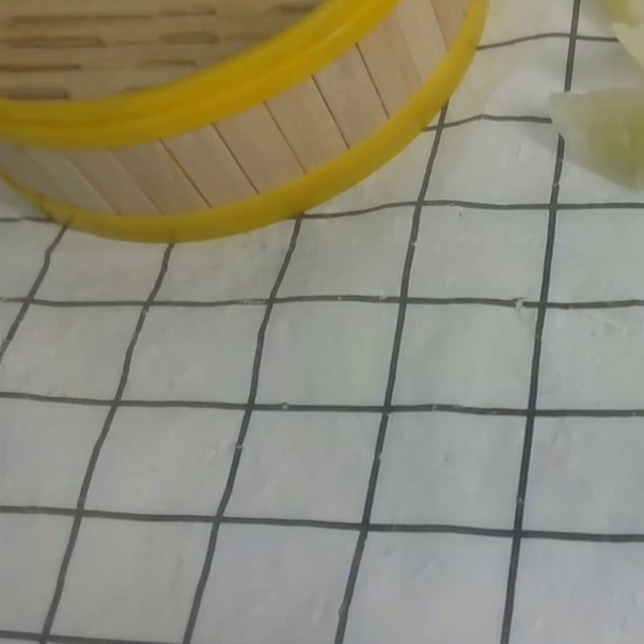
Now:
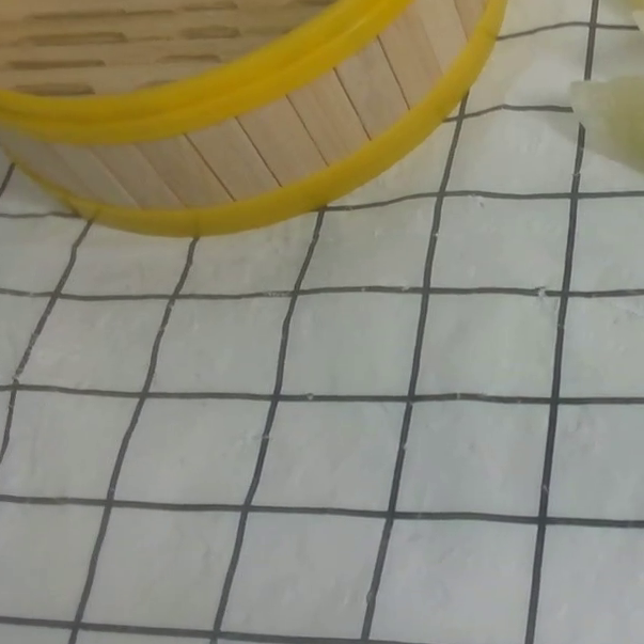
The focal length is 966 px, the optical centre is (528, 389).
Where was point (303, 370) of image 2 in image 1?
[278, 379]
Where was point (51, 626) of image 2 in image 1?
[18, 638]
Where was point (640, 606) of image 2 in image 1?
[614, 620]
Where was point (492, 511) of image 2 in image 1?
[467, 523]
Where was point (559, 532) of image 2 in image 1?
[533, 545]
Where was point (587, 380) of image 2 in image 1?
[564, 392]
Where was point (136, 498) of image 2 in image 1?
[106, 508]
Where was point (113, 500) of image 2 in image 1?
[83, 510]
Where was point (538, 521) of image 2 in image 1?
[513, 534]
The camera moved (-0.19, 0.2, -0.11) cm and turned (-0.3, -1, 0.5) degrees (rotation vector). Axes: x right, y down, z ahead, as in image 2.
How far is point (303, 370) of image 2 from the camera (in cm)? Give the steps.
In image 1: (278, 379)
Lens distortion: small
With the camera's turn undone = (278, 379) rotated by (0.3, 1, -0.5) degrees = (296, 376)
Parallax in x = 296 − 303 = -7 px, too small to triangulate
Estimated depth ≈ 32.7 cm
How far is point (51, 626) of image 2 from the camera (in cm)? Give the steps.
In image 1: (18, 638)
Lens distortion: small
With the camera's turn undone = (18, 638) rotated by (0.3, 1, -0.5) degrees = (42, 635)
Parallax in x = 42 − 51 = -9 px, too small to triangulate
Estimated depth ≈ 30.3 cm
